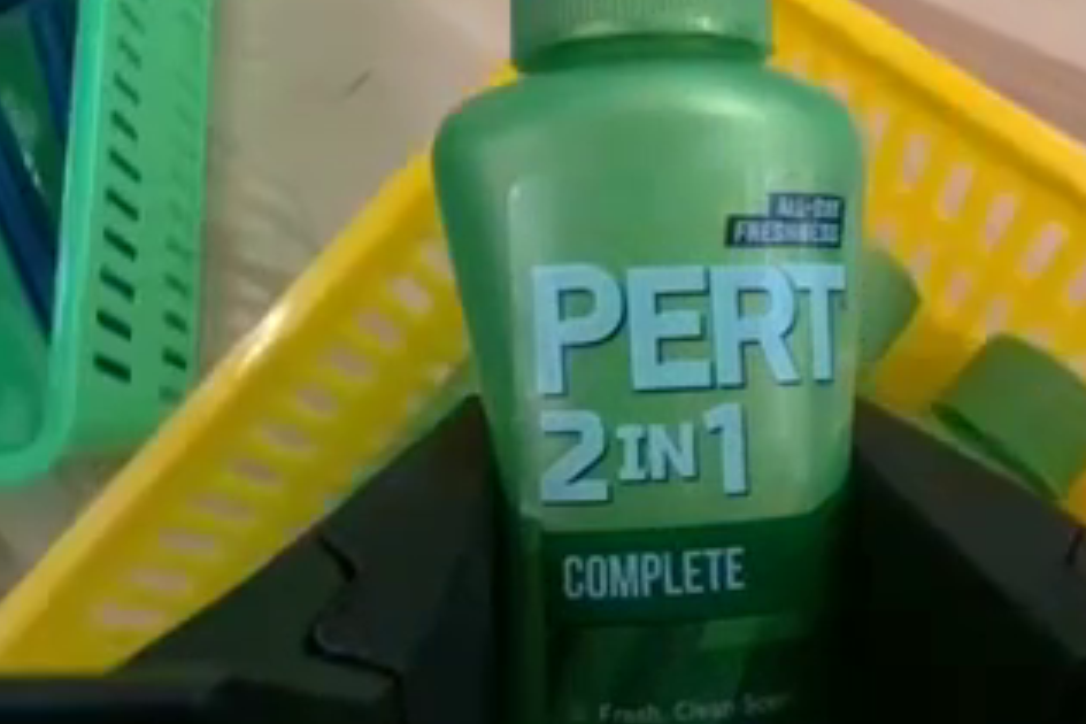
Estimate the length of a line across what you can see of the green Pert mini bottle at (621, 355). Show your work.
Actual span ≈ 3.0 cm
Opposite edges: (474, 355), (856, 355)
Span in pixels = 856 - 474 = 382 px
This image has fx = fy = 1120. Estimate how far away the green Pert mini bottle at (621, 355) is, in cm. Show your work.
Depth = focal length · actual span / span in pixels = 1120 · 3.0 / 382 = 8.8 cm
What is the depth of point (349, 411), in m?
0.169
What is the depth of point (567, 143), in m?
0.083
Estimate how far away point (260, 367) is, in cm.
16.1
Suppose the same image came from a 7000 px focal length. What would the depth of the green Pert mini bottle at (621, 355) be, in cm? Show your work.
Depth = focal length · actual span / span in pixels = 7000 · 3.0 / 382 = 55.0 cm
